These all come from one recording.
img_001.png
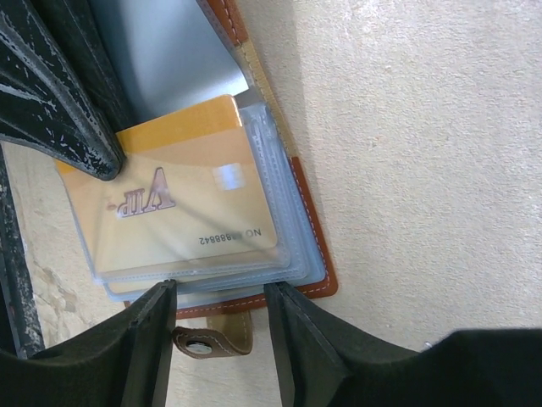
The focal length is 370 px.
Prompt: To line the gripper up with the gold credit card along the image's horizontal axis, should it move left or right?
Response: left

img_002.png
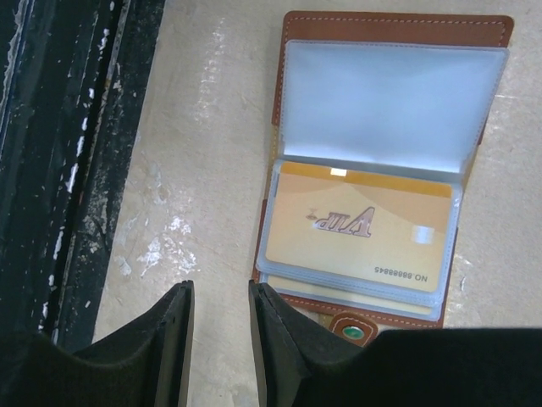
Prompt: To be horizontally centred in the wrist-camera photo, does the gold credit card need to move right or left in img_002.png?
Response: left

